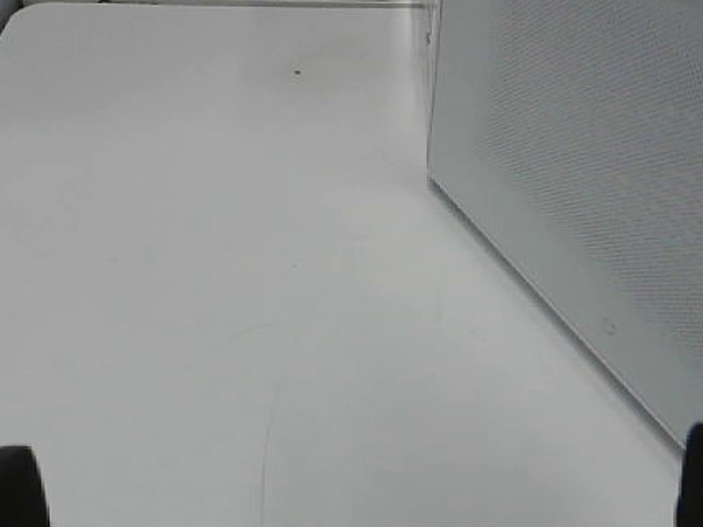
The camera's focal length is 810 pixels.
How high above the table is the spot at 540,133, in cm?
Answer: 10.7 centimeters
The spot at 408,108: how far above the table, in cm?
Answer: 0.0 centimeters
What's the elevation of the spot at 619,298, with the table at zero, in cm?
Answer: 5.5 centimeters
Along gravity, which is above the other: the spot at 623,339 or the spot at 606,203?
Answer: the spot at 606,203
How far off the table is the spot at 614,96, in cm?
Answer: 15.3 centimeters
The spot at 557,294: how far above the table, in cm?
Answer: 1.6 centimeters
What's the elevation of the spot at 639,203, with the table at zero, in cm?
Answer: 11.4 centimeters
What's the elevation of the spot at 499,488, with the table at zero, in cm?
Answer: 0.0 centimeters
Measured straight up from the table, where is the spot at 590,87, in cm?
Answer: 14.8 centimeters
